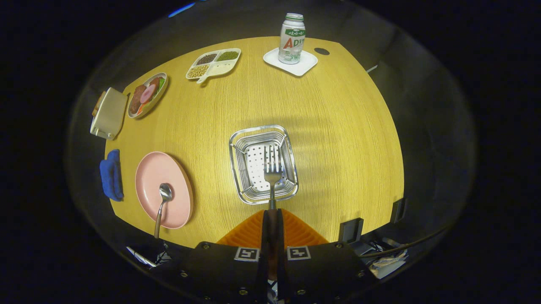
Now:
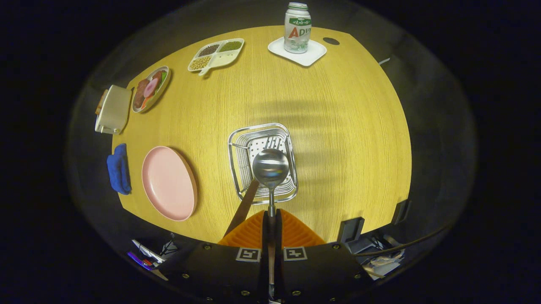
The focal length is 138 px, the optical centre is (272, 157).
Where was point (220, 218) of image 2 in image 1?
[217, 225]
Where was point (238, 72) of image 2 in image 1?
[235, 81]
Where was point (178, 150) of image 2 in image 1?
[174, 157]
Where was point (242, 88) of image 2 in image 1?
[239, 97]
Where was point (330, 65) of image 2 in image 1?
[321, 75]
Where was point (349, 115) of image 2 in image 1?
[340, 121]
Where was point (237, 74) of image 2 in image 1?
[234, 83]
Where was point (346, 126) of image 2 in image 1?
[338, 131]
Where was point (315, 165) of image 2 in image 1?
[311, 168]
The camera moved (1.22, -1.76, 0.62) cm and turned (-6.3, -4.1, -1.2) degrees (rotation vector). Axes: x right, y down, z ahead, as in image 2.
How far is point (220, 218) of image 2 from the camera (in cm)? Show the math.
Same point in image 1: (217, 225)
Lens distortion: too large to triangulate
Depth: about 27.2 cm
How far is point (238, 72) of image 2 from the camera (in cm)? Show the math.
Same point in image 1: (235, 81)
Lens distortion: too large to triangulate
Depth: about 26.2 cm
